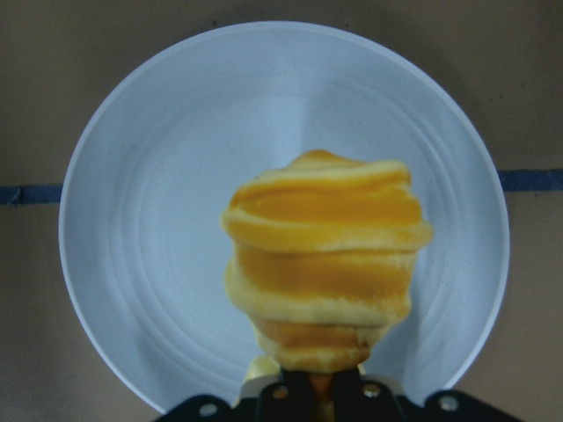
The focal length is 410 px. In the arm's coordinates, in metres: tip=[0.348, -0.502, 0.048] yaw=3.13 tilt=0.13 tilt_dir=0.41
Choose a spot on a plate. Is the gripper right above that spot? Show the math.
Plate: at (225, 105)
Spot straight below the gripper: (318, 305)
Gap right in the image ≈ -0.040 m
Gap up in the image ≈ 0.101 m
Image right, in the arm's axes = (cos(yaw), sin(yaw)) = (cos(3.13), sin(3.13)) = (-1.000, 0.012)
Image up, in the arm's axes = (-sin(yaw), cos(yaw)) = (-0.012, -1.000)
Move = gap right × image right + gap up × image up = -0.040 × (-1.000, 0.012) + 0.101 × (-0.012, -1.000) = (0.039, -0.101) m
Target = tip + move = (0.348, -0.502) + (0.039, -0.101) = (0.387, -0.603) m
Distance to move = √(0.039² + (-0.101)²) = 0.108 m
Lined up (within 0.02 m)? 0.108 ≥ 0.02, so no
